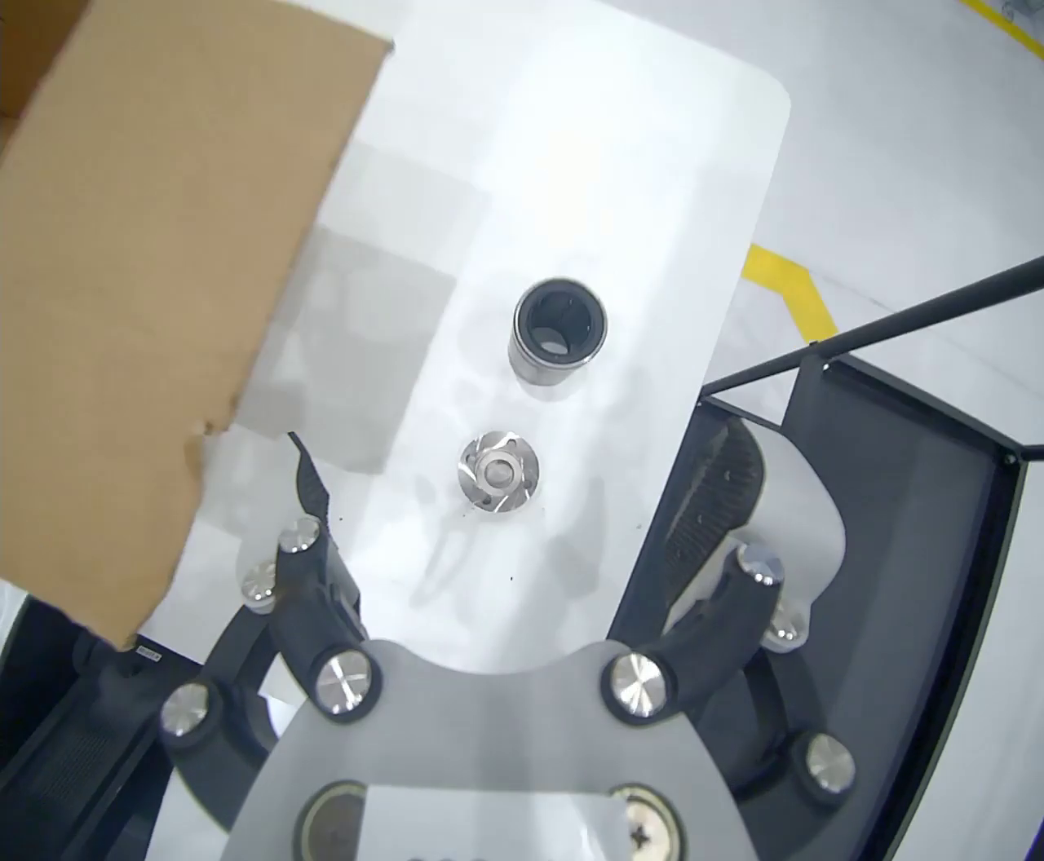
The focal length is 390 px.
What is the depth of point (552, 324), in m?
0.257
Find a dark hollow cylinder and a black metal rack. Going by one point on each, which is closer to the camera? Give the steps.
Dark hollow cylinder: pixel (558, 324), depth ≈ 25.4 cm
Black metal rack: pixel (899, 532), depth ≈ 49.1 cm
Comparison: 25.4 < 49.1
Closer: dark hollow cylinder
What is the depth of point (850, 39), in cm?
101.7
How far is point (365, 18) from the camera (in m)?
0.290
